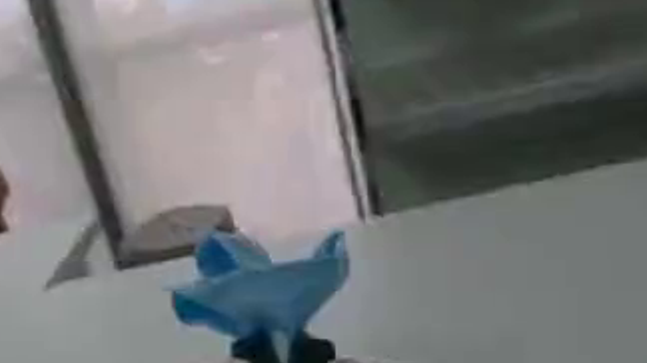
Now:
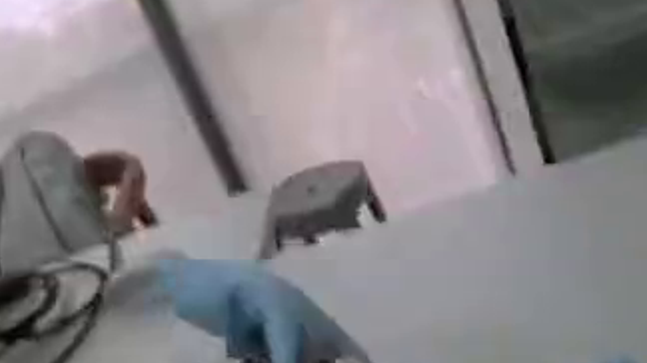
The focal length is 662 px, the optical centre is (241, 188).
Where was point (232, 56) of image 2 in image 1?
[119, 87]
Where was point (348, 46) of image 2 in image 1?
[231, 94]
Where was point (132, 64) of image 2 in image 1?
[19, 82]
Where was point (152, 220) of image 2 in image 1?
[2, 232]
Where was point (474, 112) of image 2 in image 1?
[342, 175]
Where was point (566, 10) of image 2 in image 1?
[417, 90]
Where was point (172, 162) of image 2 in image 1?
[47, 183]
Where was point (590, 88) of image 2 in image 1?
[441, 166]
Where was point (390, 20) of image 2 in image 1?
[273, 76]
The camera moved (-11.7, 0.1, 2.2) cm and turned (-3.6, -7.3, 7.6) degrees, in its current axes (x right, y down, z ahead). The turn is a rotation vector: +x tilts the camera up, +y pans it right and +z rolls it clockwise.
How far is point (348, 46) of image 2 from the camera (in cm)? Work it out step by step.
Same point in image 1: (231, 94)
Lens distortion: small
With the camera's turn undone = (231, 94) rotated by (3.6, 7.3, -7.6) degrees = (300, 47)
Disparity in x = 300 - 348 = -48 px
Pixels from centre = 300 - 241 = 59 px
Depth = (focal length * move right - pixels from centre * move ahead) / disparity = (662 * (-11.7) - 59 * 2.2) / (-48) = (-7745.4 - 129.8) / (-48) = -7875.2 / (-48) = 164.1 cm
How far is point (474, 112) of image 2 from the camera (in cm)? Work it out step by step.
Same point in image 1: (342, 175)
Lens distortion: small
With the camera's turn undone = (342, 175) rotated by (3.6, 7.3, -7.6) degrees = (425, 113)
Disparity in x = 425 - 474 = -49 px
Pixels from centre = 425 - 241 = 184 px
Depth = (focal length * move right - pixels from centre * move ahead) / disparity = (662 * (-11.7) - 184 * 2.2) / (-49) = (-7745.4 - 404.8) / (-49) = -8150.2 / (-49) = 166.3 cm
